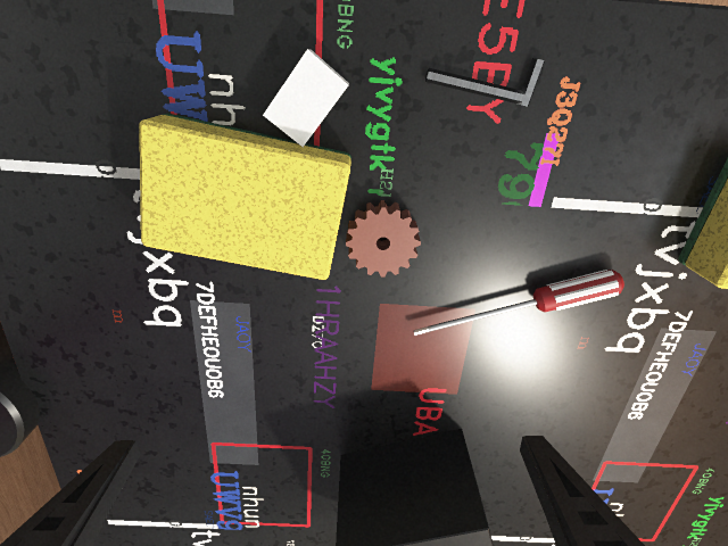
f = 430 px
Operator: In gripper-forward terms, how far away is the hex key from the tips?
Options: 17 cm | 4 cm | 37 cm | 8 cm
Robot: 17 cm
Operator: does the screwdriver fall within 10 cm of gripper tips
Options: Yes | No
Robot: No
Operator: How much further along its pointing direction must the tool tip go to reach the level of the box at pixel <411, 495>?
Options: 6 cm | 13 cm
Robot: 13 cm
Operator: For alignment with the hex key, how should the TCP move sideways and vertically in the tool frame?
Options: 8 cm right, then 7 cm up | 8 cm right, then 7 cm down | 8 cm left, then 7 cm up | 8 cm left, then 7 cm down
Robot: 8 cm right, then 7 cm up
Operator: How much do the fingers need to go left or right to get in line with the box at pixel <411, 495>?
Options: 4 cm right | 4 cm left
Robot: 4 cm right
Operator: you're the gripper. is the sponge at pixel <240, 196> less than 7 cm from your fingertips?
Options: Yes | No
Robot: No
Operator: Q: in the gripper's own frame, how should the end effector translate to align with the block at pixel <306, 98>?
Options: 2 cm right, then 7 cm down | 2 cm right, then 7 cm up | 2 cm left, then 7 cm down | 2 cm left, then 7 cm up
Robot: 2 cm left, then 7 cm up
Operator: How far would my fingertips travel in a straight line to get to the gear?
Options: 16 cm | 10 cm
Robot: 16 cm
